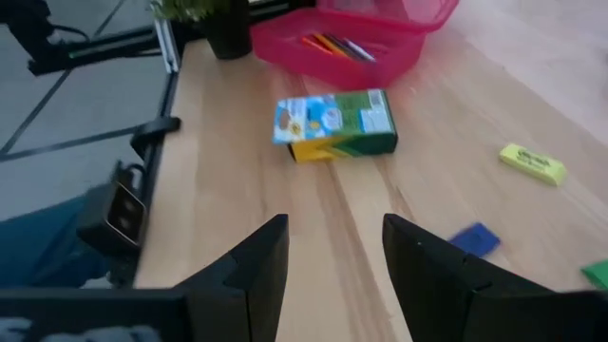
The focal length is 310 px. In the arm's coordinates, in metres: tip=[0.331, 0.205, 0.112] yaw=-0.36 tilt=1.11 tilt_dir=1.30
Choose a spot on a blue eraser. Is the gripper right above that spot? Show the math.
Blue eraser: pixel (476, 240)
Where the gripper would land: (356, 327)
Gap right in the image ≈ 0.093 m
Gap up in the image ≈ 0.052 m
Image right, in the arm's axes = (cos(yaw), sin(yaw)) = (cos(-0.36), sin(-0.36)) = (0.936, -0.352)
Image up, in the arm's axes = (-sin(yaw), cos(yaw)) = (0.352, 0.936)
Move = gap right × image right + gap up × image up = 0.093 × (0.936, -0.352) + 0.052 × (0.352, 0.936) = (0.105, 0.016) m
Target = tip + move = (0.331, 0.205) + (0.105, 0.016) = (0.436, 0.221) m
Distance to move = √(0.105² + 0.016²) = 0.106 m
Lined up (within 0.02 m)? 0.106 ≥ 0.02, so no
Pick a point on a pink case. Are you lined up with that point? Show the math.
Pink case: pixel (387, 25)
Where the gripper would land: (356, 327)
Gap right in the image ≈ 0.088 m
Gap up in the image ≈ 0.382 m
Image right, in the arm's axes = (cos(yaw), sin(yaw)) = (cos(-0.36), sin(-0.36)) = (0.936, -0.352)
Image up, in the arm's axes = (-sin(yaw), cos(yaw)) = (0.352, 0.936)
Move = gap right × image right + gap up × image up = 0.088 × (0.936, -0.352) + 0.382 × (0.352, 0.936) = (0.217, 0.327) m
Target = tip + move = (0.331, 0.205) + (0.217, 0.327) = (0.548, 0.532) m
Distance to move = √(0.217² + 0.327²) = 0.392 m
Lined up (within 0.02 m)? 0.392 ≥ 0.02, so no
